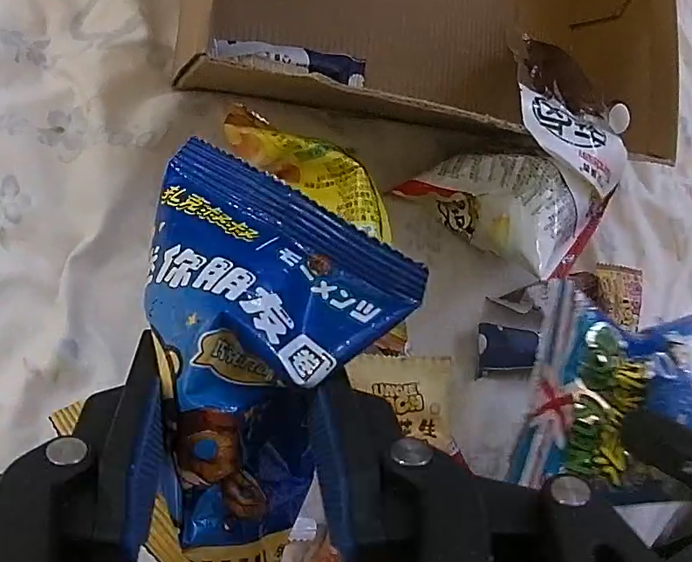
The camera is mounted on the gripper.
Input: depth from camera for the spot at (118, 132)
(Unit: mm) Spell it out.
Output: Two hundred seventeen millimetres
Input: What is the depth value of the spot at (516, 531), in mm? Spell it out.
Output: Seventy-five millimetres
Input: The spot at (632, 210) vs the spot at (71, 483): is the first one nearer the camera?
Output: No
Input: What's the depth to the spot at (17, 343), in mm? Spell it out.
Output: One hundred eighty-eight millimetres
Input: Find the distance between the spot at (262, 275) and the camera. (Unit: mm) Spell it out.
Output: One hundred four millimetres
